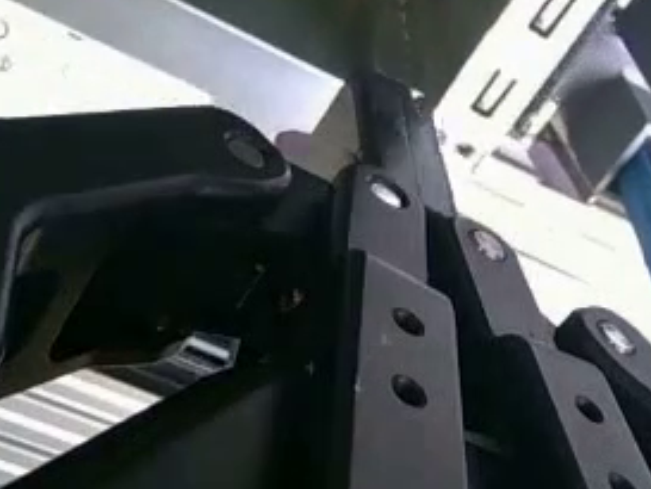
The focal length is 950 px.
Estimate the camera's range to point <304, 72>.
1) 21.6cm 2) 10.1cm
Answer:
1
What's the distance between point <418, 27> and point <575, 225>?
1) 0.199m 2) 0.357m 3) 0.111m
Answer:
1
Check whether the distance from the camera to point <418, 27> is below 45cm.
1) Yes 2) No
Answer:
1
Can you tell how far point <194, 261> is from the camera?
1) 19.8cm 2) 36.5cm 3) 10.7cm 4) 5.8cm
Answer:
3
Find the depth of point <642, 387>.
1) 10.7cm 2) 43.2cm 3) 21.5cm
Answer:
1
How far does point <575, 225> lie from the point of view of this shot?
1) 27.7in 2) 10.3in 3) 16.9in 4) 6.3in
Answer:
3
